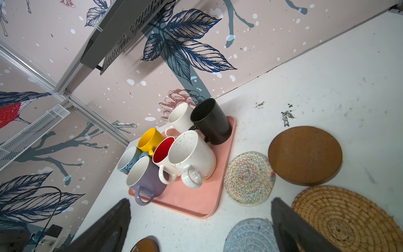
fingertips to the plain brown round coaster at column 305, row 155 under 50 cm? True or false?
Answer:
True.
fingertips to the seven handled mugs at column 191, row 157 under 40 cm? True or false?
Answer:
True.
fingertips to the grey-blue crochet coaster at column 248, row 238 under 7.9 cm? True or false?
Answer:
False.
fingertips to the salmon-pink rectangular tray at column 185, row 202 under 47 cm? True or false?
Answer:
True.
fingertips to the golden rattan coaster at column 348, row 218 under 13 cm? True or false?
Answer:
False.
